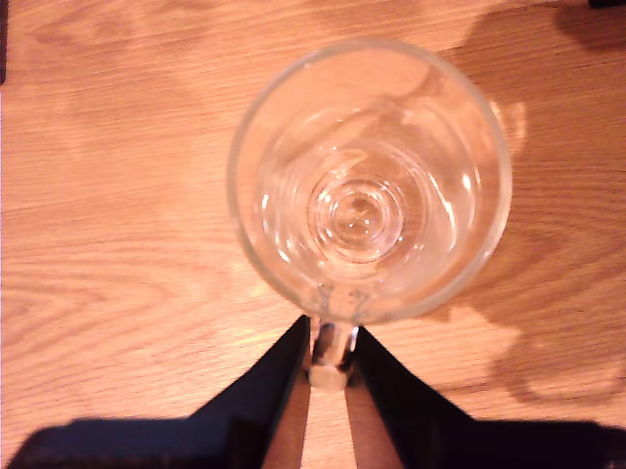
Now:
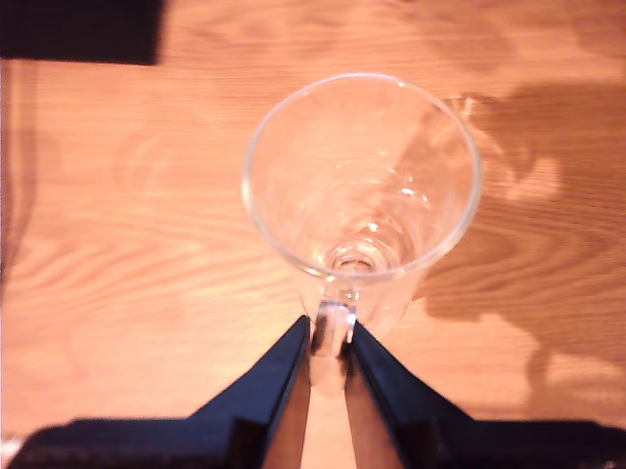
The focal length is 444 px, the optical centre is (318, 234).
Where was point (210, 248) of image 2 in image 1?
[89, 302]
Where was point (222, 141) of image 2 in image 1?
[87, 168]
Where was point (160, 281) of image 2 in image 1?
[38, 348]
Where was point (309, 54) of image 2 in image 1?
[176, 47]
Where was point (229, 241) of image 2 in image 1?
[110, 291]
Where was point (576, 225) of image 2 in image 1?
[516, 223]
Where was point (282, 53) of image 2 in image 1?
[143, 50]
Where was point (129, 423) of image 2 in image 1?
on the gripper
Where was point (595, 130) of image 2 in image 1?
[528, 101]
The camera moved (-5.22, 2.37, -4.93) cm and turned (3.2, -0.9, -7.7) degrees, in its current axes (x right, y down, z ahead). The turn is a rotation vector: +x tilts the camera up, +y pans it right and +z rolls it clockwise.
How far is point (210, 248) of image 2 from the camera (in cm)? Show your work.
In image 1: (89, 302)
Lens distortion: small
With the camera's turn undone = (89, 302) rotated by (-3.2, 0.9, 7.7) degrees = (87, 296)
Disparity in x = 87 - 210 = -123 px
Pixels from centre = 87 - 318 = -231 px
Depth = (focal length · move right - pixels from centre · move ahead) / disparity = (444 · (-5.22) - (-231) · (-4.93)) / (-123) = (-2317.68 - 1138.83) / (-123) = -3456.51 / (-123) = 28.1 cm
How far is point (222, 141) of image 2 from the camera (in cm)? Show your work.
In image 1: (87, 168)
Lens distortion: small
With the camera's turn undone = (87, 168) rotated by (-3.2, 0.9, 7.7) degrees = (107, 164)
Disparity in x = 107 - 222 = -115 px
Pixels from centre = 107 - 318 = -211 px
Depth = (focal length · move right - pixels from centre · move ahead) / disparity = (444 · (-5.22) - (-211) · (-4.93)) / (-115) = (-2317.68 - 1040.23) / (-115) = -3357.91 / (-115) = 29.2 cm
